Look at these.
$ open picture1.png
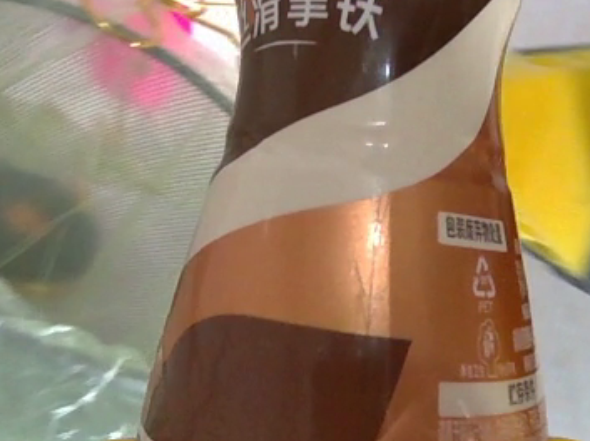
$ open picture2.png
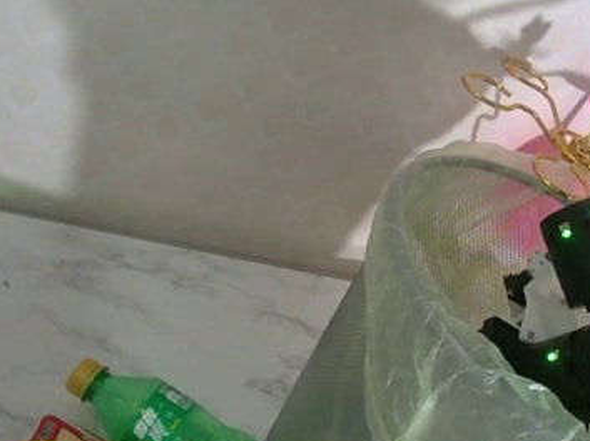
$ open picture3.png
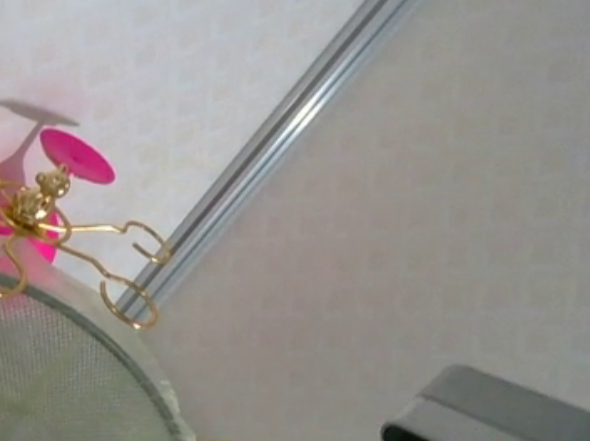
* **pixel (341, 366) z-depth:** 81.9 centimeters.
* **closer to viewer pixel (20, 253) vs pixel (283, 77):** Pixel (20, 253).
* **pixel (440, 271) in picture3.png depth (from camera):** 77.0 centimeters.
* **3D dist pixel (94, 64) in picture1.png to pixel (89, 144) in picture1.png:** 7.0 centimeters.
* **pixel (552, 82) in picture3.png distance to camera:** 72.8 centimeters.
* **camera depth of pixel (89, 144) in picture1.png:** 47.2 centimeters.
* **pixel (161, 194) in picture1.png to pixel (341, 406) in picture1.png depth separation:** 44.0 centimeters.
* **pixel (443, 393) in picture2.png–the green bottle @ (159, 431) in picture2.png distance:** 24.8 centimeters.
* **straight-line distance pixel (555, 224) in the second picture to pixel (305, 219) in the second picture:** 37.8 centimeters.
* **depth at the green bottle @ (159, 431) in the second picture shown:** 47.4 centimeters.
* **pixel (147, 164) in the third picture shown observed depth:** 78.7 centimeters.
